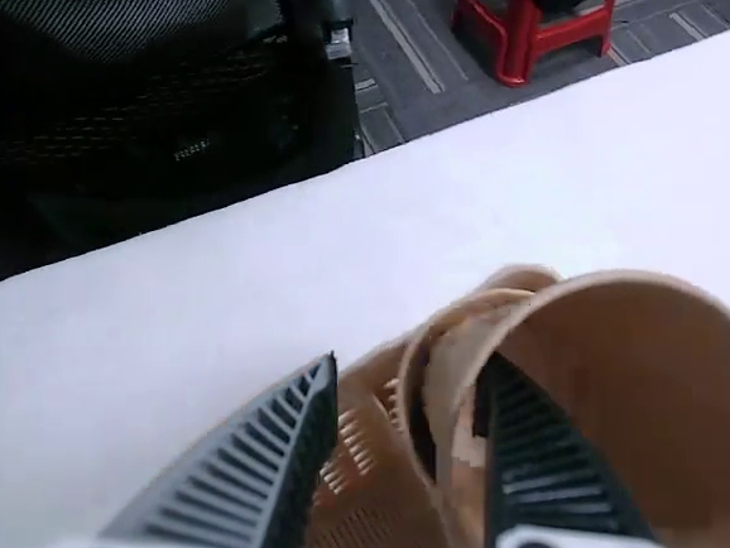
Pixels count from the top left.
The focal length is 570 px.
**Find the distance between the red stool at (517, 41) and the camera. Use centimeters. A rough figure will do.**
around 125 cm

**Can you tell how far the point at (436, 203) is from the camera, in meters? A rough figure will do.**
around 0.39 m

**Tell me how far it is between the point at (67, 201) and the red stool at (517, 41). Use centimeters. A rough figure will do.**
around 98 cm

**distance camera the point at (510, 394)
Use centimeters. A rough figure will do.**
around 12 cm

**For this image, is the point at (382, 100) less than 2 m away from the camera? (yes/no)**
yes

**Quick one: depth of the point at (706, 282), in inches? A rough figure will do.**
around 14 in

